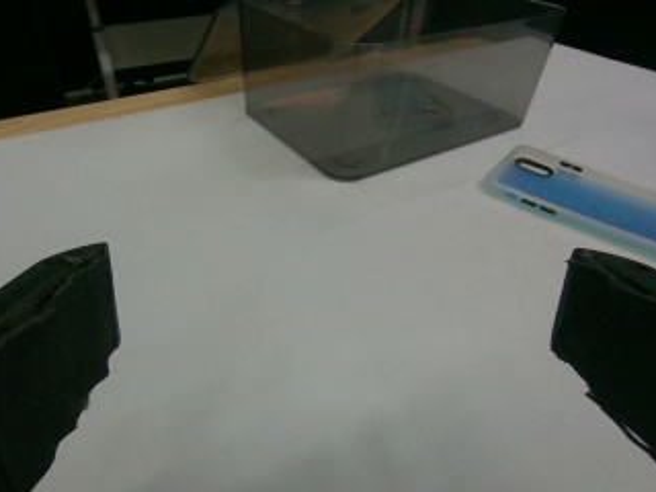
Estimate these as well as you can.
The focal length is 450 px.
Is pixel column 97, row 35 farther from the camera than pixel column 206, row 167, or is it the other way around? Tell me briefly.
Pixel column 97, row 35, by depth.

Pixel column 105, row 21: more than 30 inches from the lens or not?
Yes.

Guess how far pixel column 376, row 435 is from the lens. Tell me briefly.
Roughly 7.3 inches from the viewpoint.

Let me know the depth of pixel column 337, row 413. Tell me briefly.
Close to 7.6 inches.

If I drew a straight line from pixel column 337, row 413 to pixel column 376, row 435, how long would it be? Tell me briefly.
roughly 0.7 inches

